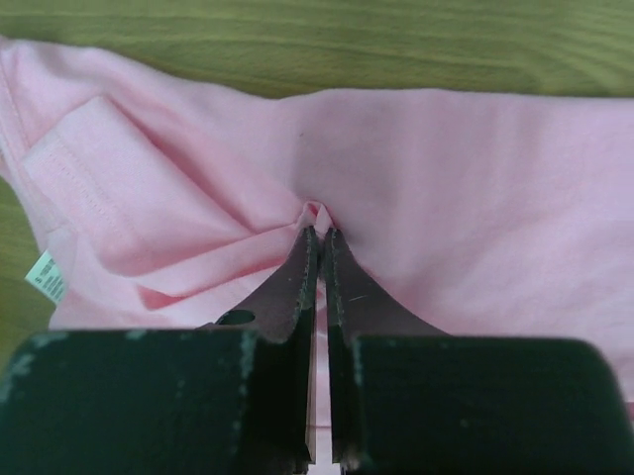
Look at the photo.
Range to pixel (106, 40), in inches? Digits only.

6.6

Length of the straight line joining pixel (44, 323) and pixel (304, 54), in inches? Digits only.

8.2

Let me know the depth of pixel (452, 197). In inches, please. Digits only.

6.2

